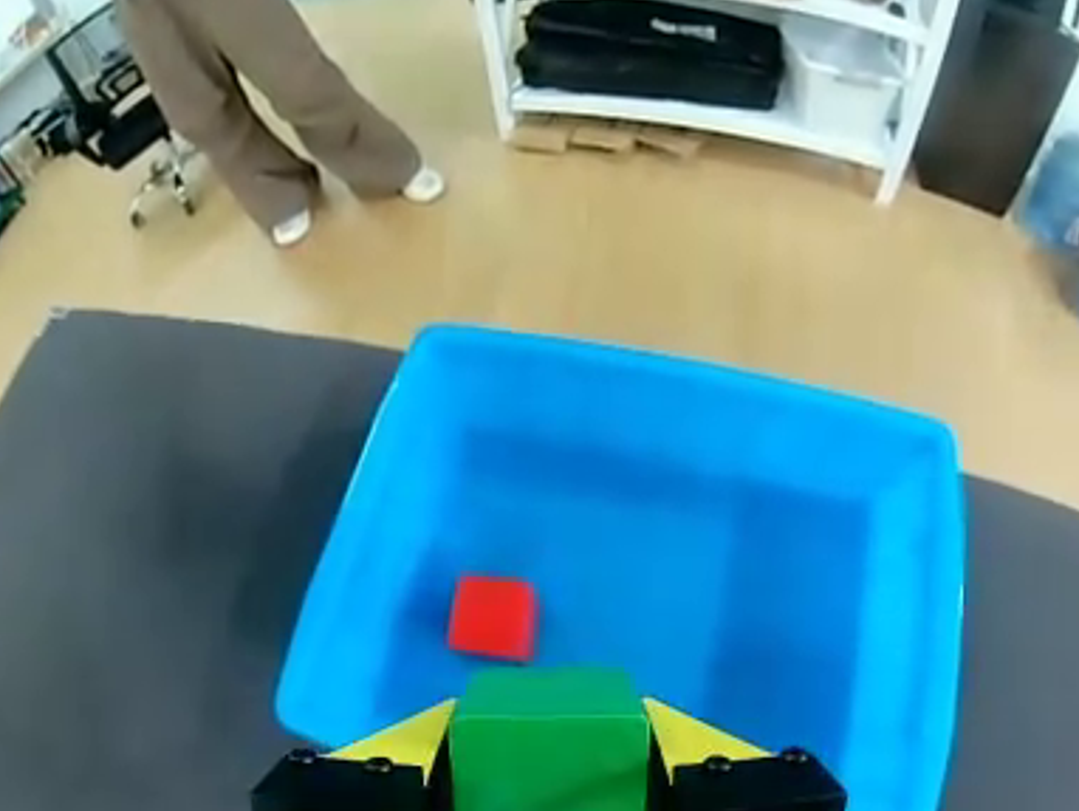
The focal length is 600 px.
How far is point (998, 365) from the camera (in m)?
1.123
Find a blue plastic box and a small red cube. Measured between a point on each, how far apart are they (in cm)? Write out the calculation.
Blue plastic box: pixel (730, 535), depth: about 26.3 cm
Small red cube: pixel (492, 611), depth: about 22.6 cm
Difference in the image plane: about 10.5 cm
Depth difference = 26.3 - 22.6 = 3.7 cm
Total distance = sqrt(difference in the image plane^2 + depth difference^2) = sqrt(10.5^2 + 3.7^2) = 11.1 cm
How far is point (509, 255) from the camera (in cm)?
133.1
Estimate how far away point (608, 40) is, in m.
1.215
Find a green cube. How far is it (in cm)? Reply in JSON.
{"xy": [549, 741], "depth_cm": 9.4}
